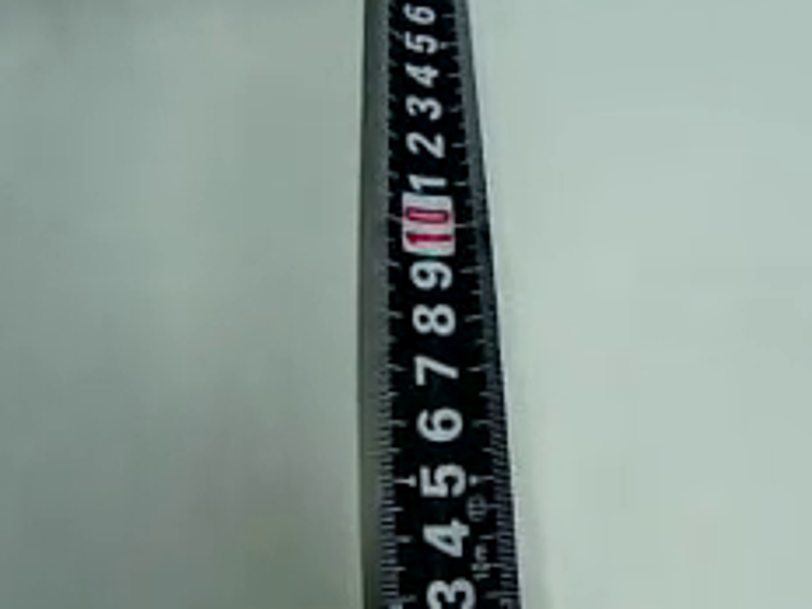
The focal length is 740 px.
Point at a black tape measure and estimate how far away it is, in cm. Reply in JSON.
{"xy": [446, 575], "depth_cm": 12.0}
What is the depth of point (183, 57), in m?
0.173
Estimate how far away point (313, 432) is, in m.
0.142
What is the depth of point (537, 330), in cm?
14.7
